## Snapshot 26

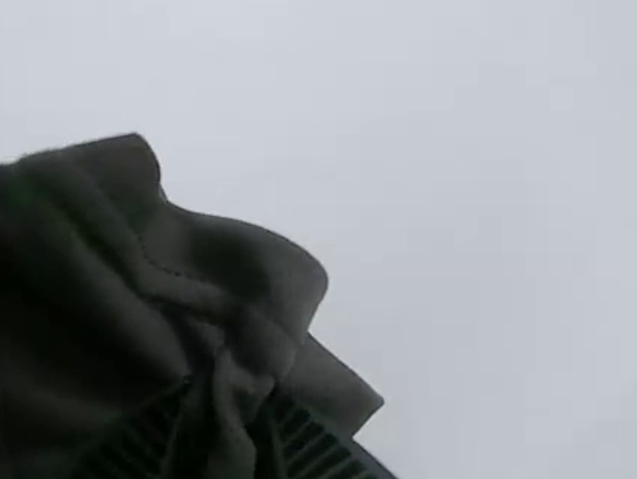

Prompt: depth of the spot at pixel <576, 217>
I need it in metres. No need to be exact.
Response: 0.23 metres.

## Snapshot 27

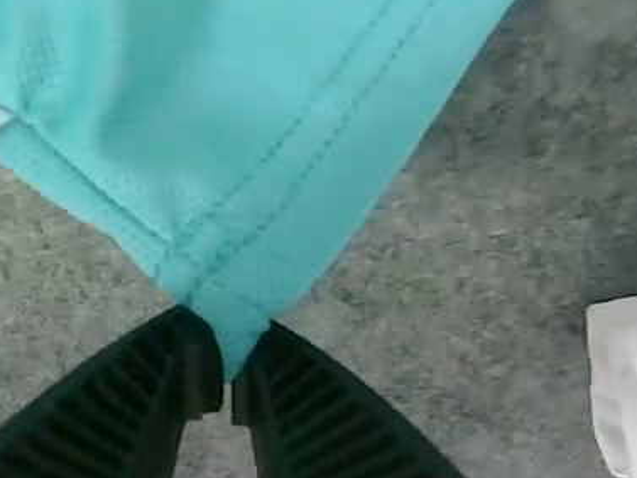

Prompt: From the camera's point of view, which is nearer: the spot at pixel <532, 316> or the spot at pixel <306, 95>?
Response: The spot at pixel <306, 95>.

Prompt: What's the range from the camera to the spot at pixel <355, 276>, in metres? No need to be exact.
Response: 0.18 metres.

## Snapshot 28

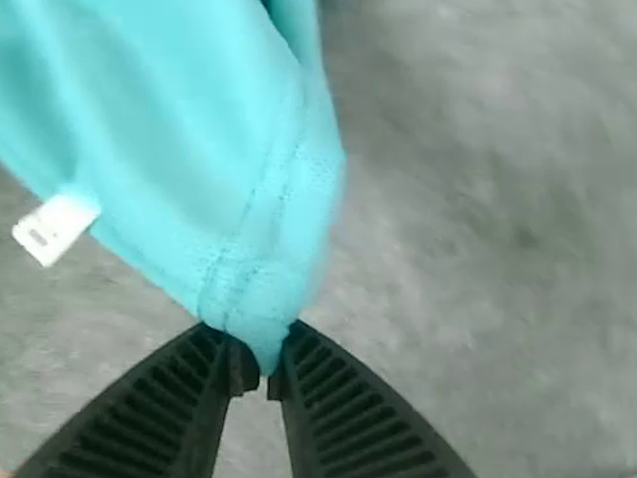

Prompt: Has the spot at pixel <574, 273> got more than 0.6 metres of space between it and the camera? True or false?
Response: False.

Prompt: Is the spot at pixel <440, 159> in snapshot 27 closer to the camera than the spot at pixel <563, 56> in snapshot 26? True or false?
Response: True.

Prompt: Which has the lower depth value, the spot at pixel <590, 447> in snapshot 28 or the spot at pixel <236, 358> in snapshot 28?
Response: The spot at pixel <236, 358> in snapshot 28.

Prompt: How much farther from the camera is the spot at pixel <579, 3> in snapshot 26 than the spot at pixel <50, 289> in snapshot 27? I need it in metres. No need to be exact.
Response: 0.06 metres.

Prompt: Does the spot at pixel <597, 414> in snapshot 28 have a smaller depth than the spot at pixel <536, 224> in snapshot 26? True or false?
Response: False.

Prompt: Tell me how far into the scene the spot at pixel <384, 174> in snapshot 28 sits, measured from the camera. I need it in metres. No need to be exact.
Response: 0.26 metres.

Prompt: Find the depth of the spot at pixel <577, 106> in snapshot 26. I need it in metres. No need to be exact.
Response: 0.24 metres.

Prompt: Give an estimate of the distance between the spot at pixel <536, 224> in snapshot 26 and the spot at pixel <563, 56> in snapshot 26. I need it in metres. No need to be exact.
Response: 0.06 metres.

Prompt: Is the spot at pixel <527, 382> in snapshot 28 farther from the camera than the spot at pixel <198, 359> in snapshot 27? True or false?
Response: True.

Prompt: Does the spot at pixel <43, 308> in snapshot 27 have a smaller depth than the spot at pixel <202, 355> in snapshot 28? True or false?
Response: False.

